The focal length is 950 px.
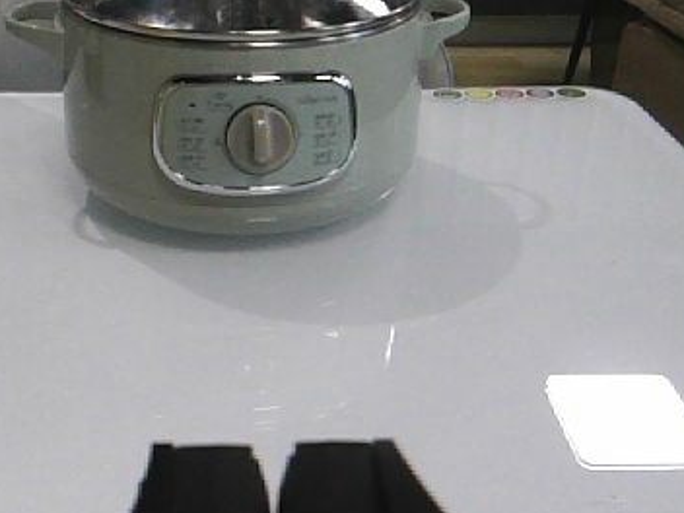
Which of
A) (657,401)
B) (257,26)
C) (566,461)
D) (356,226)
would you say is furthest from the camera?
(356,226)

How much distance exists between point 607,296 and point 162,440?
286 millimetres

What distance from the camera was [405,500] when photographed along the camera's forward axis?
0.343 feet

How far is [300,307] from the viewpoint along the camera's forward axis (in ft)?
1.81

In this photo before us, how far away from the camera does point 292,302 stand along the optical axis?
0.56 meters

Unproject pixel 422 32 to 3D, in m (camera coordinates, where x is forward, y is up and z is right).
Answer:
(0.622, 0.144, 0.051)

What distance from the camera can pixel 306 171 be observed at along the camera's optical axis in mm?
569

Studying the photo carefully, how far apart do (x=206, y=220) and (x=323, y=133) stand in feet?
0.29

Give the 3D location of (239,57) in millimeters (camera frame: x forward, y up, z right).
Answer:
(534, 112, -57)

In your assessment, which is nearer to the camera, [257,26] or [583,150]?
[257,26]

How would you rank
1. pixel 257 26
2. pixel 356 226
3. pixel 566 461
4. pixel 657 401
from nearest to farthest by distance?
1. pixel 566 461
2. pixel 657 401
3. pixel 257 26
4. pixel 356 226

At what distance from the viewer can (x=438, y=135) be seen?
2.609ft

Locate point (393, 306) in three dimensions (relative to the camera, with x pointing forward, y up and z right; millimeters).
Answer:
(560, -29, 30)

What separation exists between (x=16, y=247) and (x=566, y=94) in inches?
20.64

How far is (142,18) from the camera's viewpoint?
578mm

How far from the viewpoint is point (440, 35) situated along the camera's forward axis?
64.6cm

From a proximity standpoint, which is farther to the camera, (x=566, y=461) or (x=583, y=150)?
(x=583, y=150)

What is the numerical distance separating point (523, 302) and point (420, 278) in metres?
0.06

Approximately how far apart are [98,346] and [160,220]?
0.368 feet

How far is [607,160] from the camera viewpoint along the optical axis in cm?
76.4

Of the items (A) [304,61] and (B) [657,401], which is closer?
(B) [657,401]

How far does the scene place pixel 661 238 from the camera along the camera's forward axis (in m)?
0.66

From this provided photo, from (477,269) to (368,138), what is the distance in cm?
10.5
